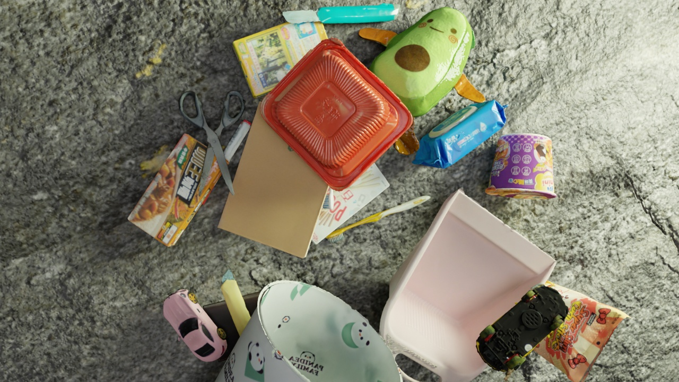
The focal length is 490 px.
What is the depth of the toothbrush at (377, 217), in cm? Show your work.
Opposite edges: (327, 240), (428, 195)
Real span parallel to the image plane: about 18.2 cm
Span in pixels = sqrt((428 - 327)^2 + (240 - 195)^2) = 111 px
Distance from the camera = focal length * real span / span in pixels = 490 * 18.2 / 111 = 80.3 cm
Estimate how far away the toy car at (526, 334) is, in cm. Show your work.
Opposite edges: (485, 363), (557, 290)
Real span parallel to the image plane: about 15.7 cm
Span in pixels = sqrt((557 - 485)^2 + (363 - 290)^2) = 103 px
Distance from the camera = focal length * real span / span in pixels = 490 * 15.7 / 103 = 74.7 cm
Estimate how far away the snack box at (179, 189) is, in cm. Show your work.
Opposite edges: (206, 146), (147, 233)
Real span parallel to the image plane: about 15.6 cm
Span in pixels = sqrt((206 - 147)^2 + (233 - 146)^2) = 105 px
Distance from the camera = focal length * real span / span in pixels = 490 * 15.6 / 105 = 72.8 cm
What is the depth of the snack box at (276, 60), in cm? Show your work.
Opposite edges: (242, 70), (327, 37)
Real span parallel to the image plane: about 13.9 cm
Span in pixels = sqrt((327 - 242)^2 + (70 - 37)^2) = 91 px
Distance from the camera = focal length * real span / span in pixels = 490 * 13.9 / 91 = 74.8 cm
